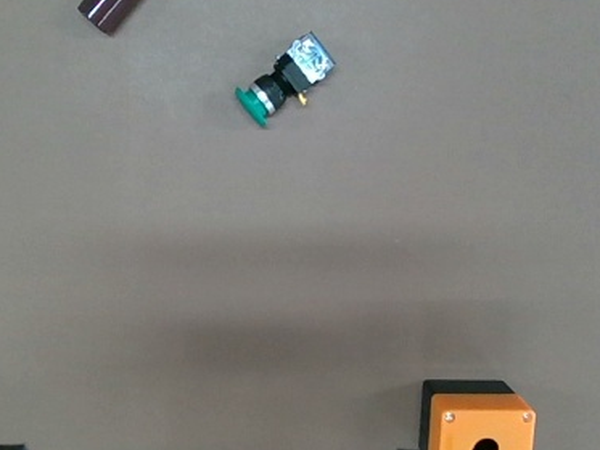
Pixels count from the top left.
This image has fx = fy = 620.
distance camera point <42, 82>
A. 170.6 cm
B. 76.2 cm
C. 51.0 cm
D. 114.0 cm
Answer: C
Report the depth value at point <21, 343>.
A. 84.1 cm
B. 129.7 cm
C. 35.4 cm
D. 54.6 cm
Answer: D
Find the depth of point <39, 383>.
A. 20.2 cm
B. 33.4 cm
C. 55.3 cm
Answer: C
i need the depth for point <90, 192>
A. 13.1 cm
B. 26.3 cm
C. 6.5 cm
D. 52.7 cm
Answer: D
